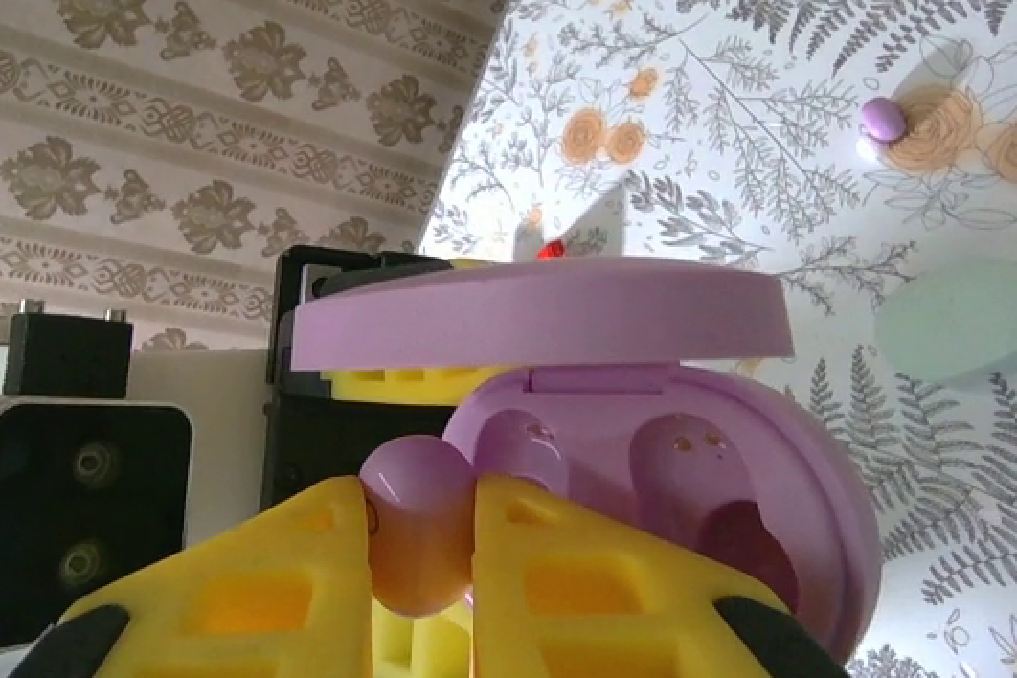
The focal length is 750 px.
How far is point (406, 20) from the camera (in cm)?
67.6
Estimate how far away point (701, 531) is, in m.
0.09
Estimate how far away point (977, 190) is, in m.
0.31
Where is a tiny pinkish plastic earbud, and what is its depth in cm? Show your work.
Position in the image: (418, 481)
Opposite edges: (413, 437), (431, 613)
Apparent span = √((431 - 413)² + (613 - 437)²) = 177 px
Actual span ≈ 2.0 cm
Depth = focal length · actual span / apparent span = 750 · 2.0 / 177 = 8.5 cm
